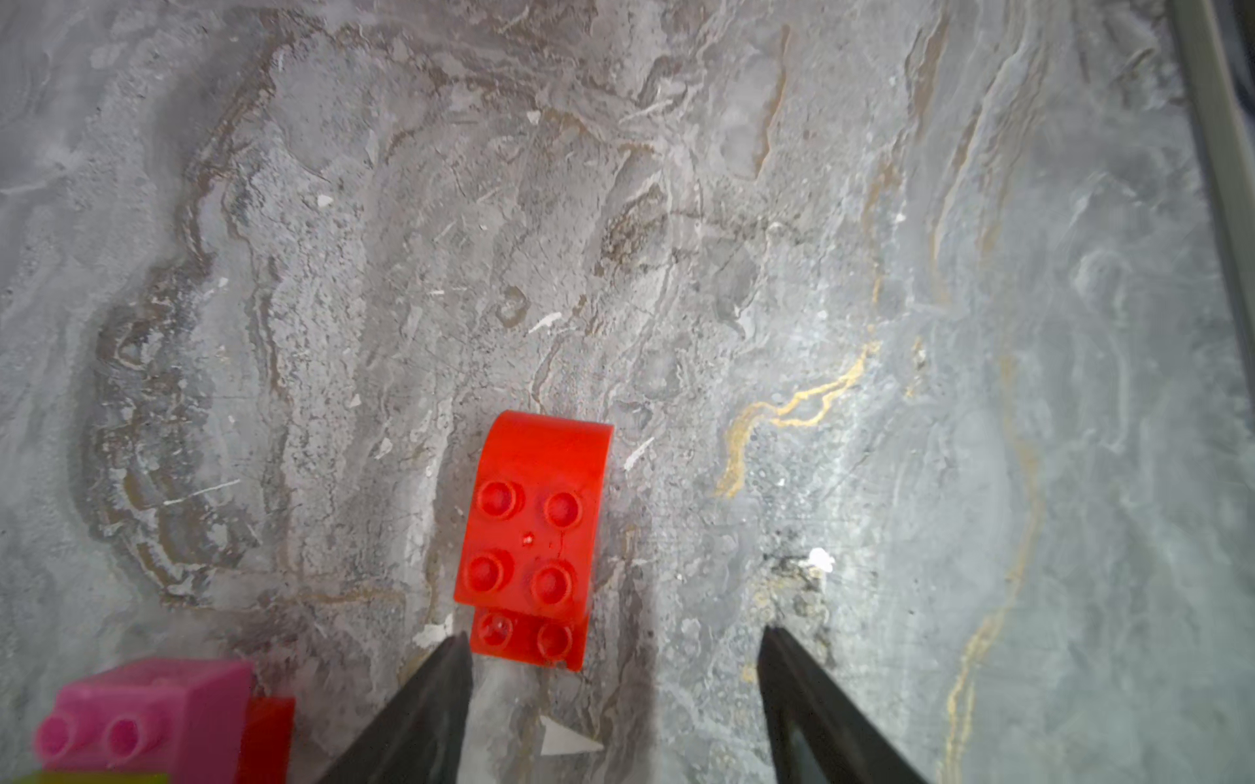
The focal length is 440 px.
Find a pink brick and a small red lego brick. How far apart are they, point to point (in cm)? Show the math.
Pink brick: pixel (150, 717), depth ≈ 10.2 cm
Small red lego brick: pixel (529, 543), depth ≈ 11.1 cm
Difference in the image plane ≈ 9.3 cm
Depth difference = 11.1 − 10.2 = 0.9 cm
Distance = √(difference in the image plane² + depth difference²) = √(9.3² + 0.9²) = 9.3 cm
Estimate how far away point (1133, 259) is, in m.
0.156
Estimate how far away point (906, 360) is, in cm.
15.0
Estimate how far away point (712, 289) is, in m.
0.157
